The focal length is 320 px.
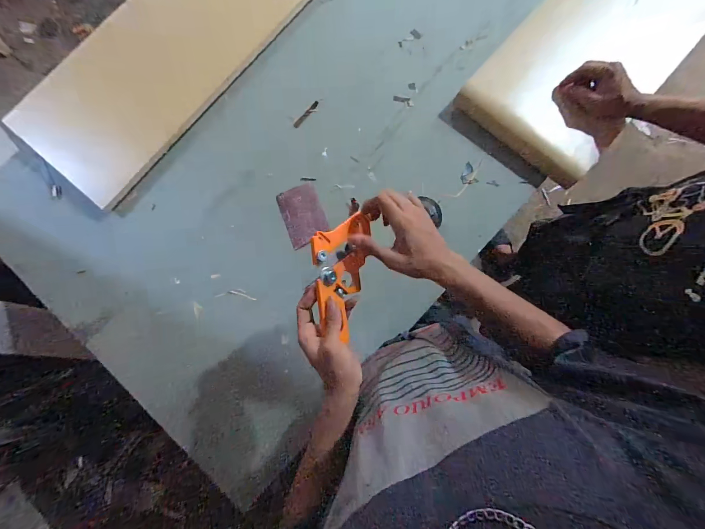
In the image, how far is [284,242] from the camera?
0.70 meters

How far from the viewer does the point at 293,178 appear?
0.70 metres

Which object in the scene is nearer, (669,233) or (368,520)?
(368,520)

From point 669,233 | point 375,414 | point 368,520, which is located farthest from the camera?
point 669,233

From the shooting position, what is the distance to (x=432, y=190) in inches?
26.92

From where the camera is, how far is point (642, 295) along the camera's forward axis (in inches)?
16.35

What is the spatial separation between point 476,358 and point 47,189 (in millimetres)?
940

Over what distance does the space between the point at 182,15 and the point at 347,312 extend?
870 mm

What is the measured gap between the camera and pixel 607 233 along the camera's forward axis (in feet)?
1.68

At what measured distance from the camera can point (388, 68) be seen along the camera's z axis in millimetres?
711

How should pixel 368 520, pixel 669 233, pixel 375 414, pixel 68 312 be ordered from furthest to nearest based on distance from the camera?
pixel 68 312
pixel 669 233
pixel 375 414
pixel 368 520

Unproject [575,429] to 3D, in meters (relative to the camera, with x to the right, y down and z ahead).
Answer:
(0.164, 0.122, 0.233)

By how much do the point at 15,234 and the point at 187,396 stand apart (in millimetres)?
510

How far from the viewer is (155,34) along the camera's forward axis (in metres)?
0.75

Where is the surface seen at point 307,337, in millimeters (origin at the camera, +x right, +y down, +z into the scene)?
(-57, 92, 400)

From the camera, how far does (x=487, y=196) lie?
677 mm

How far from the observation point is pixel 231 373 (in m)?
0.65

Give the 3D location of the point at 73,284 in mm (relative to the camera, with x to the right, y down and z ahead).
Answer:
(-598, 42, 677)

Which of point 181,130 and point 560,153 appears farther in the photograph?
point 181,130

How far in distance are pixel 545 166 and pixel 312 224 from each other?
484mm

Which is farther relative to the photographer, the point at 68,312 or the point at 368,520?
the point at 68,312

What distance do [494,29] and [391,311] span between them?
68.9 centimetres

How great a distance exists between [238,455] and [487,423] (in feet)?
1.72
